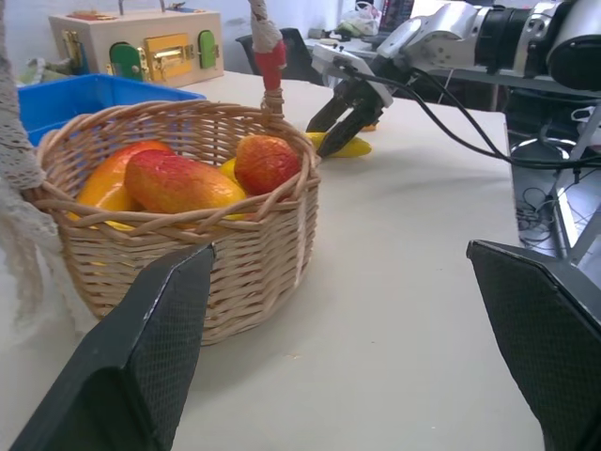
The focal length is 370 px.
Depth of the basket at pixel 254,272 from the viewer, in mm? Digits only.
Answer:
219
what depth is the spot at 77,36 at
Report lengths in mm. Digits only.
Answer:
624
In this picture, how far from the camera is the spot at 495,278, in mm? Digits only.
Answer:
88
